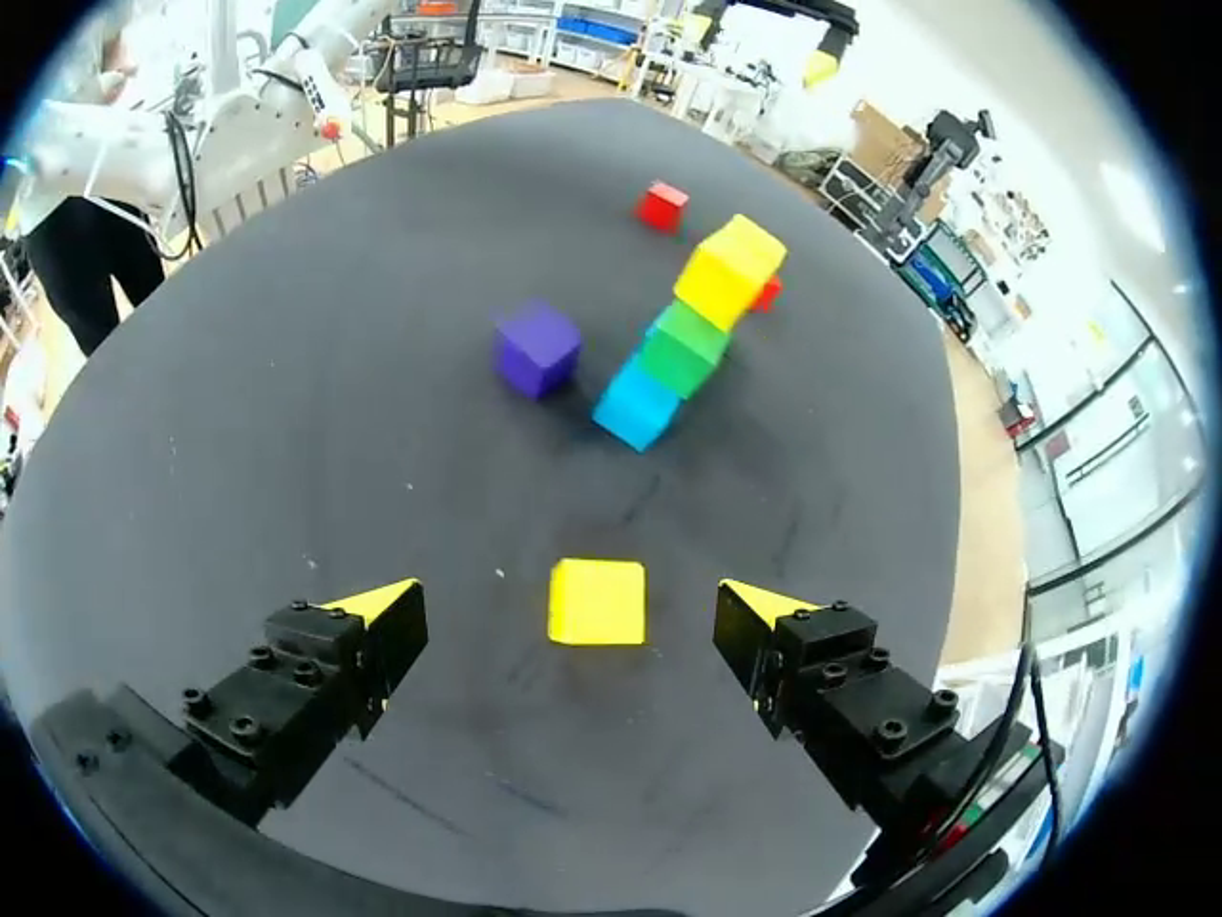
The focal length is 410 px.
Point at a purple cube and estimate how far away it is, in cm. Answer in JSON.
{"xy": [537, 348], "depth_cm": 17.7}
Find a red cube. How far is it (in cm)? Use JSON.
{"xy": [665, 201], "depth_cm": 28.2}
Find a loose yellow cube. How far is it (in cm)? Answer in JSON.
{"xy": [594, 598], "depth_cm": 13.6}
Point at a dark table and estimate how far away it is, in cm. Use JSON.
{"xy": [287, 421], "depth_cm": 16.1}
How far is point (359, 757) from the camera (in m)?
0.108
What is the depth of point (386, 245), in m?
0.225
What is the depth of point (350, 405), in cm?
17.4
